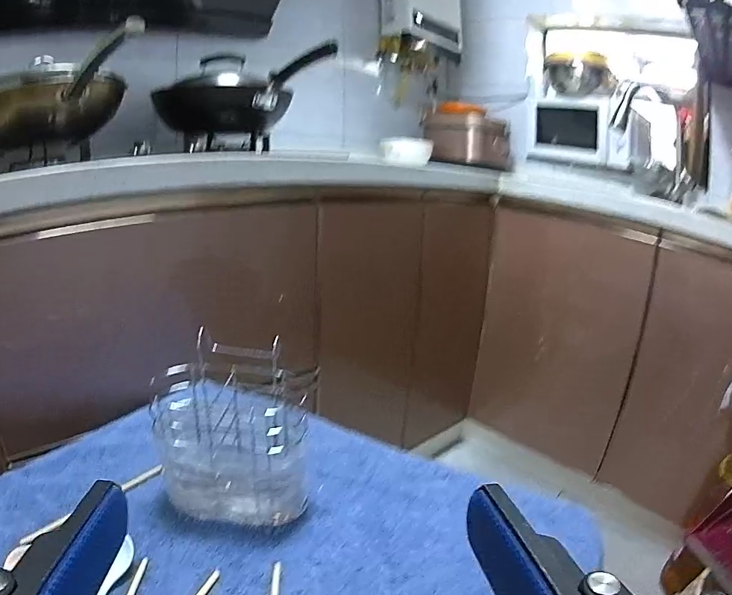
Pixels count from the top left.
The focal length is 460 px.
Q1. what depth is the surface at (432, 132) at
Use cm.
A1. 160.6 cm

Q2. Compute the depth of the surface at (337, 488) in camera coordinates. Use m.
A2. 0.468 m

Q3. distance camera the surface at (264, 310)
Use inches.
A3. 29.4 in

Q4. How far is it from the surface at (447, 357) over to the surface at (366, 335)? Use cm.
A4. 33.9 cm

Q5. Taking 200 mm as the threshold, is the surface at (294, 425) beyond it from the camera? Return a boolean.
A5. true

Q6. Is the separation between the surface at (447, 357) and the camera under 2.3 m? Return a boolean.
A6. true

